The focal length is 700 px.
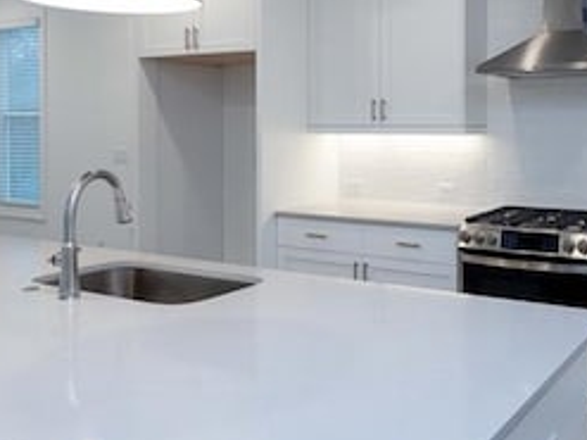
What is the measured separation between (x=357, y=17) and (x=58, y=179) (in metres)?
3.37

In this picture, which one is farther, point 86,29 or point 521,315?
point 86,29

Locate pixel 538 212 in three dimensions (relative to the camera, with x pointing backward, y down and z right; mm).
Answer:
(-3666, -36, 1339)

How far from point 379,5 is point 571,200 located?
158 cm

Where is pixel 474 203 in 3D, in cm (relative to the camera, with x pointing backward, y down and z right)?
(-411, -10, 110)

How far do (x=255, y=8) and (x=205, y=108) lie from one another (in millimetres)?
1298

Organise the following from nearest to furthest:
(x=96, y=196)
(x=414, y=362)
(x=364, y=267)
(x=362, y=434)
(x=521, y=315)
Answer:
(x=362, y=434) → (x=414, y=362) → (x=521, y=315) → (x=364, y=267) → (x=96, y=196)

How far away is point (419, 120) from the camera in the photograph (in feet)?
12.9

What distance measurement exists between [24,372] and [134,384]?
0.93 feet

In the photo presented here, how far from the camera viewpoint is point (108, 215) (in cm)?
593

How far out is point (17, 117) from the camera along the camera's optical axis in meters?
6.86

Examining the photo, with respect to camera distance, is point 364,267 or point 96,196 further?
point 96,196

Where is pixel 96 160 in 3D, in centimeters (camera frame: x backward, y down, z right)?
(-609, -51, -154)

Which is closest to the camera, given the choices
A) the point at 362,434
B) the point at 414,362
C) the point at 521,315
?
the point at 362,434

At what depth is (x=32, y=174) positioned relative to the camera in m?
6.85

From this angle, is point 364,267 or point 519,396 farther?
point 364,267

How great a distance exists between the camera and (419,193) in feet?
14.3

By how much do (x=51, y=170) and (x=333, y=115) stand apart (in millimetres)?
3098

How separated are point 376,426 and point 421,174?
3.19m

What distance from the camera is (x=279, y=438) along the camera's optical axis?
1.28m

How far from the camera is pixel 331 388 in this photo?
149 centimetres

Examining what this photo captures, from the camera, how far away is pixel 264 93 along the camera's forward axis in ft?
13.4

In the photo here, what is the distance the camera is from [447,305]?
2060 millimetres
